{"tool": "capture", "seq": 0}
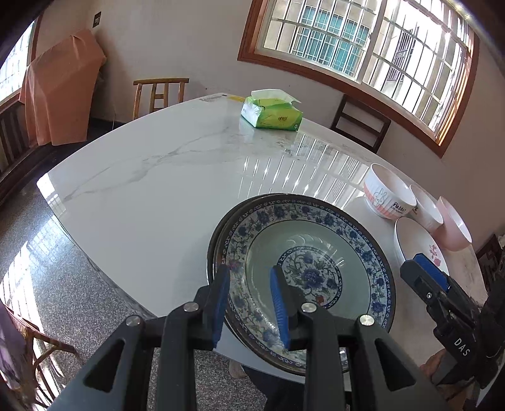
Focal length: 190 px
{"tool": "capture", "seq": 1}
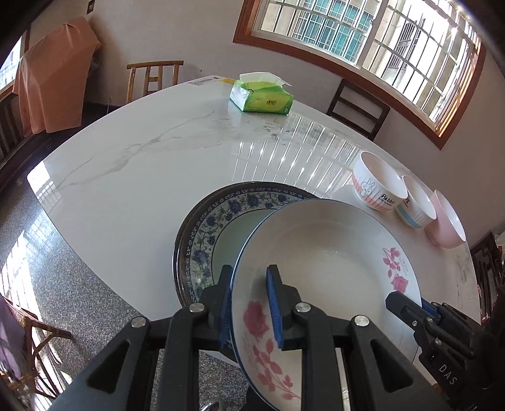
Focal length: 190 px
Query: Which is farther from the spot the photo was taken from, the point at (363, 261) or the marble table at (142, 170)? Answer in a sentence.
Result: The marble table at (142, 170) sits farther back.
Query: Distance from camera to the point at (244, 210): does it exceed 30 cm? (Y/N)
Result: N
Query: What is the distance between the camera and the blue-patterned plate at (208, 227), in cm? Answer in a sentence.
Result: That's 18.1 cm.
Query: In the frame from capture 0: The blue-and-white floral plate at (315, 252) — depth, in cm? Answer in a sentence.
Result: It's roughly 20.2 cm from the lens.
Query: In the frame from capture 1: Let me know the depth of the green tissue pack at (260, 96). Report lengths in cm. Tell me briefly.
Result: Looks like 38.2 cm.
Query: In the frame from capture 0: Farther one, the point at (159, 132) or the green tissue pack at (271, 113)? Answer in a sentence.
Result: The green tissue pack at (271, 113) is further.
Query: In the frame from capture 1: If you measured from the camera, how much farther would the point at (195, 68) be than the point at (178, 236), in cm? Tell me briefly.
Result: About 85.6 cm further away.
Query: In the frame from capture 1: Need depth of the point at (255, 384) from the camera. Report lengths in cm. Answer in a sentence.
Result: The camera is 7.3 cm from the point at (255, 384).
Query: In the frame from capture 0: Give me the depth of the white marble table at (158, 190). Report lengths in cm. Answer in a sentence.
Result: It's 23.3 cm away.
